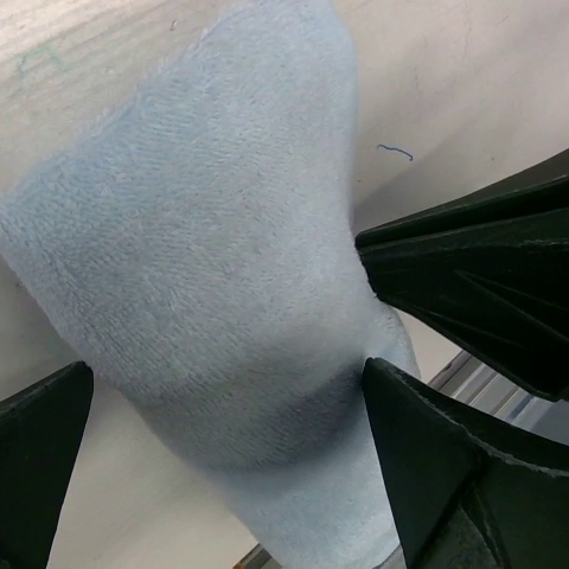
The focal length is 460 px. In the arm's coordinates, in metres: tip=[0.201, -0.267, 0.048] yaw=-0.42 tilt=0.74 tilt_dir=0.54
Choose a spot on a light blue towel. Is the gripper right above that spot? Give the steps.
Light blue towel: pixel (205, 273)
Going straight down, the gripper lands at: (228, 364)
Offset right in the image ≈ -0.012 m
Offset up in the image ≈ 0.033 m
Image right, in the arm's axes = (cos(yaw), sin(yaw)) = (cos(-0.42), sin(-0.42)) = (0.913, -0.408)
Image up, in the arm's axes = (-sin(yaw), cos(yaw)) = (0.408, 0.913)
Move = offset right · image right + offset up · image up = -0.012 · (0.913, -0.408) + 0.033 · (0.408, 0.913) = (0.003, 0.035) m
Target = tip + move = (0.201, -0.267) + (0.003, 0.035) = (0.204, -0.232) m
Distance to move = √(0.003² + 0.035²) = 0.035 m
Lined up (within 0.02 m)? 0.035 ≥ 0.02, so no
